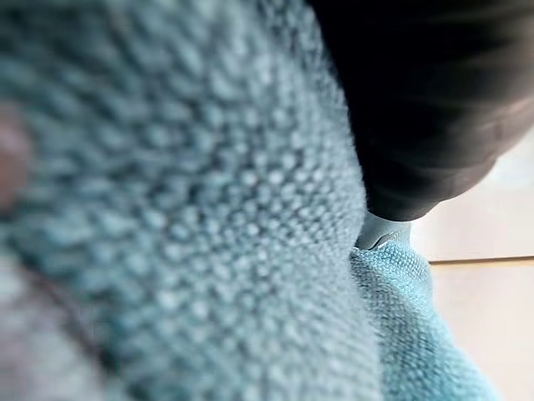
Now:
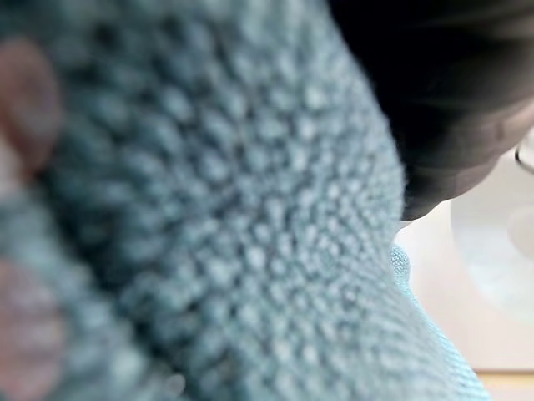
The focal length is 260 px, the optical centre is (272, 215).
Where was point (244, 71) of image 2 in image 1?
out of view
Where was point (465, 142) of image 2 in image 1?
on the gripper
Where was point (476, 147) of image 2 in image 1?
on the gripper
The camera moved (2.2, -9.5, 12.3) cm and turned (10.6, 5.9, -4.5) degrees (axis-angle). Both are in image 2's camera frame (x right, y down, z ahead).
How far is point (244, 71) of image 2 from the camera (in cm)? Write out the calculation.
Match in image 1: out of view, so can't triangulate
Estimated depth: about 4.8 cm
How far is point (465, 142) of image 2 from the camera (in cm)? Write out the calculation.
Match in image 1: it moves with the camera, so can't triangulate
Estimated depth: about 6.1 cm
